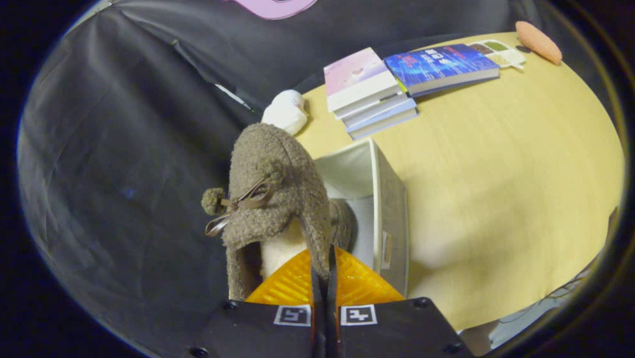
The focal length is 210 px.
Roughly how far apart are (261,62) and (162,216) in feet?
2.414

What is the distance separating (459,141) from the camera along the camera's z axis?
0.316 meters

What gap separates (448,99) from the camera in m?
0.359

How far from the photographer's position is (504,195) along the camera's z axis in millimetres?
232

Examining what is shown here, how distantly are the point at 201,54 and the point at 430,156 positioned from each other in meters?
0.926

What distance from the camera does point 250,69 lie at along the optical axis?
716mm

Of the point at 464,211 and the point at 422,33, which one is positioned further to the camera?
the point at 422,33

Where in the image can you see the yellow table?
[506, 189]

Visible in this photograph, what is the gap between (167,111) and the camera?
0.566 m

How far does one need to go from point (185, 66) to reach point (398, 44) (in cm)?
85.0

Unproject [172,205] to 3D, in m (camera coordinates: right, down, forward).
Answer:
(-0.466, 0.103, 0.546)

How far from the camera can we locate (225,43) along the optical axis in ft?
1.919

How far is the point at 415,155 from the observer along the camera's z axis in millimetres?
363

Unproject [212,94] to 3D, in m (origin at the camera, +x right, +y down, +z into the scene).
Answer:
(-0.456, -0.406, 0.744)

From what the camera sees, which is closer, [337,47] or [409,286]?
[409,286]

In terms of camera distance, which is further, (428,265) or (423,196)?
(423,196)

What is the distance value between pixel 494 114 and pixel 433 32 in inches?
19.44

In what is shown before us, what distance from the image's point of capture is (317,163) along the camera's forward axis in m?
0.265
